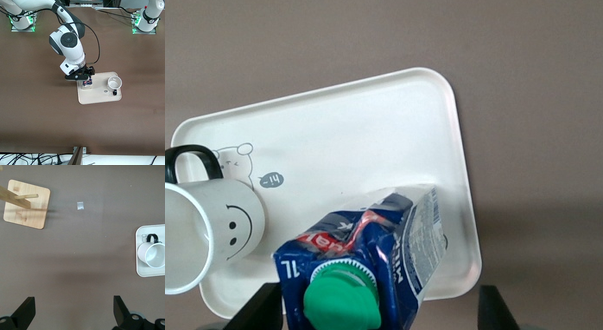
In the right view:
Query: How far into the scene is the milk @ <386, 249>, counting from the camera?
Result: From where the picture was taken, the milk @ <386, 249> is about 14.8 centimetres away.
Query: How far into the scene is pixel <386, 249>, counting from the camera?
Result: From where the picture was taken, pixel <386, 249> is about 14.8 centimetres away.
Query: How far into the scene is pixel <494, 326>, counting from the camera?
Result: From where the picture was taken, pixel <494, 326> is about 11.8 centimetres away.
